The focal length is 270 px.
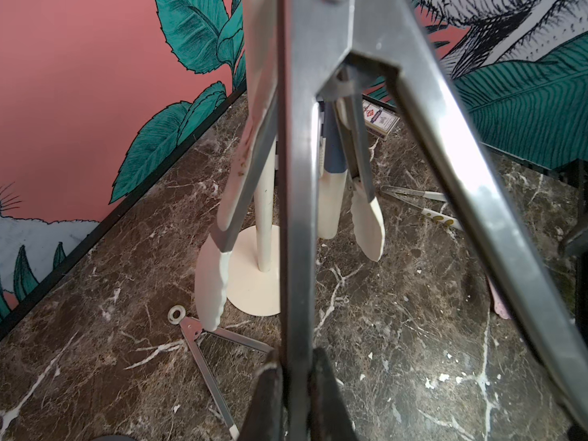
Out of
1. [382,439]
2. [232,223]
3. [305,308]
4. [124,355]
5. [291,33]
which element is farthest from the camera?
[124,355]

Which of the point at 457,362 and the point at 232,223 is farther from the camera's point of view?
the point at 457,362

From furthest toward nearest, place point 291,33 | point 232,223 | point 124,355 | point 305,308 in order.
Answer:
1. point 124,355
2. point 232,223
3. point 305,308
4. point 291,33

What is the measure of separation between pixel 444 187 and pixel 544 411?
19.28 inches

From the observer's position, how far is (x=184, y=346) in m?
0.380

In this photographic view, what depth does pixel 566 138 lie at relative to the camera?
1.812ft

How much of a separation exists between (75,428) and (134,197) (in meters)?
0.325

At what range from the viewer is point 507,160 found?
22.05 inches

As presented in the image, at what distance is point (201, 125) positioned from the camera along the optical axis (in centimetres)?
59.6

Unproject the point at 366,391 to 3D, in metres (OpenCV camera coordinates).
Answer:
(0.095, 0.210, 0.366)

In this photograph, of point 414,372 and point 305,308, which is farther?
point 414,372

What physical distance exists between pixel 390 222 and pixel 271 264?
8.79 inches

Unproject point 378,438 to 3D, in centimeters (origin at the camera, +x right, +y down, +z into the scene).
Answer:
(10.4, 25.1, 34.5)

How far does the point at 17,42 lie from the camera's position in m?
0.286

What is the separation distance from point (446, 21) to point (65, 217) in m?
0.747

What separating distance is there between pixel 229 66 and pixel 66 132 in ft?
1.180

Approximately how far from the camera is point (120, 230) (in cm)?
45.0

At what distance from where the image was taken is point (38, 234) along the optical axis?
0.395 metres

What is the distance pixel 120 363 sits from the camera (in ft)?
1.200

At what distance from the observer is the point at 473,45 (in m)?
0.513

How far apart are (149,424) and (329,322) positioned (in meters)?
0.256

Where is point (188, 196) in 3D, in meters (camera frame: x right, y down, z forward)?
(-0.191, -0.042, 0.487)
